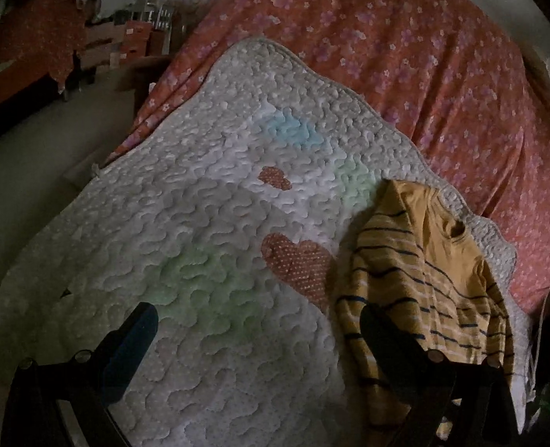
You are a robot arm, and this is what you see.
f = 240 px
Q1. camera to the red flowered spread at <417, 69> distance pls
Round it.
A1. 31 cm

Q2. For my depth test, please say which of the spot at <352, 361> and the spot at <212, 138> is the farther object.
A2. The spot at <212, 138>

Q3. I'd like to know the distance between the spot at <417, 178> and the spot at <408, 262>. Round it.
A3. 20 cm

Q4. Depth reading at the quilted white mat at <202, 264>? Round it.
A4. 19 cm

